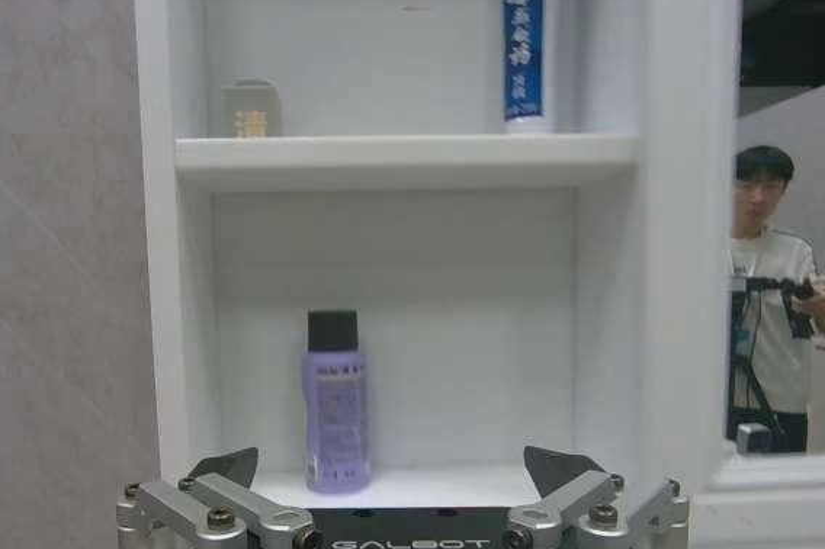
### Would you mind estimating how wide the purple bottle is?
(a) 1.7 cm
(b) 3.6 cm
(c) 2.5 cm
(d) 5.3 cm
b

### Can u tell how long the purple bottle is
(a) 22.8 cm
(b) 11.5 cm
b

